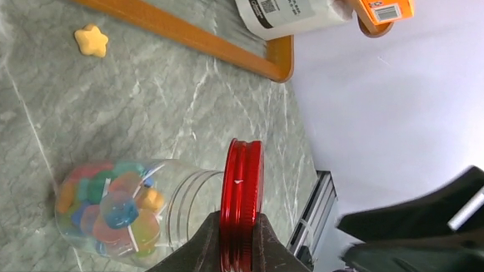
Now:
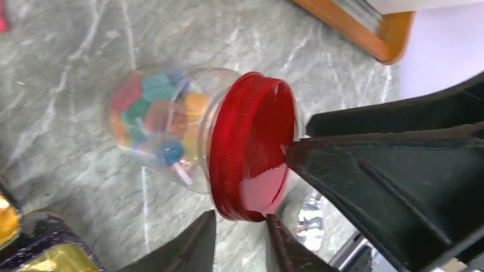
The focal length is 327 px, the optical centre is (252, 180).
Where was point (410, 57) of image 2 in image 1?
[298, 70]
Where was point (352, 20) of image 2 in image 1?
[242, 51]
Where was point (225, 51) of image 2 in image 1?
[131, 104]
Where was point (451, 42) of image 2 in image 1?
[329, 53]
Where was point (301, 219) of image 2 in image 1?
hidden
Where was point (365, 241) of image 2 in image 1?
[301, 242]
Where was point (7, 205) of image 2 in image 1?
out of view
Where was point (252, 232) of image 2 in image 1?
hidden
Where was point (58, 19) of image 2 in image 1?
out of view
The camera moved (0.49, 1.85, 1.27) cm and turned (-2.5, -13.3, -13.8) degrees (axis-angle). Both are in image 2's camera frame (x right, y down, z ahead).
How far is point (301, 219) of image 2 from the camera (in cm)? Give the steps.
In image 1: hidden, so can't triangulate
Depth ≈ 37.9 cm
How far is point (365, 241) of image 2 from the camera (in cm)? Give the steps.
In image 1: (301, 242)
Lens distortion: small
Without the rotation = (301, 242) rotated by (2.5, 13.3, 13.8) degrees = (366, 250)
Parallax in y = 250 - 241 = 9 px, too small to triangulate
Depth ≈ 57.3 cm
